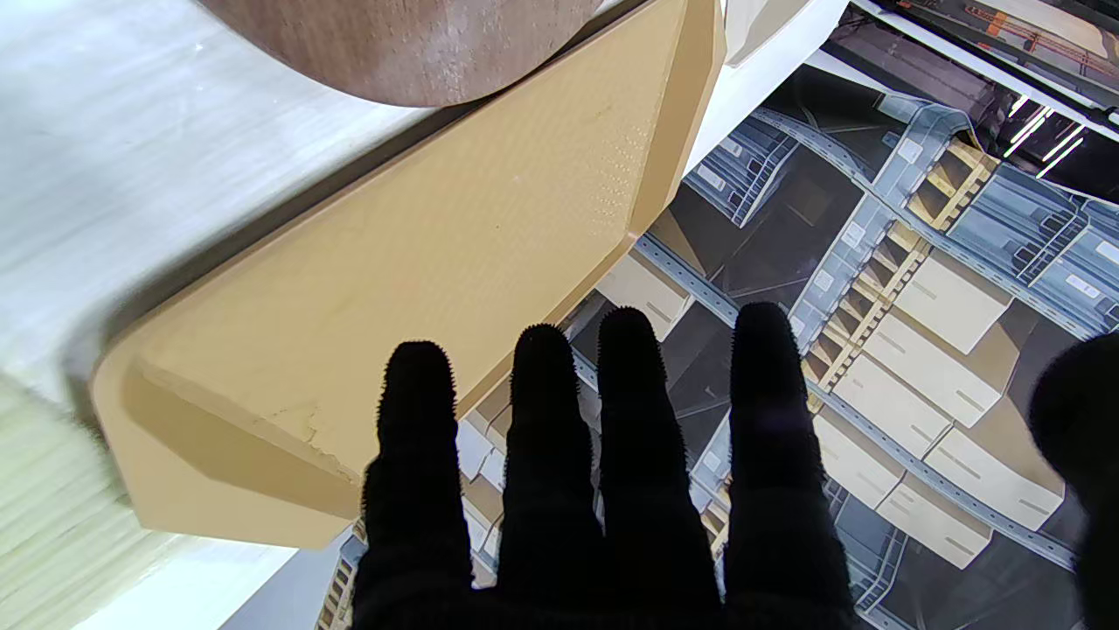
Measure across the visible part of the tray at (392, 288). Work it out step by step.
True size ≈ 39.8 cm
Edge pixels: (132, 496), (697, 130)
Size in pixels = √((697 − 132)² + (496 − 130)²) = 673 px
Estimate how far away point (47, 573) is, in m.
0.163
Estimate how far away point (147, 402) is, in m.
0.157
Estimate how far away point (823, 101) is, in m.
0.803
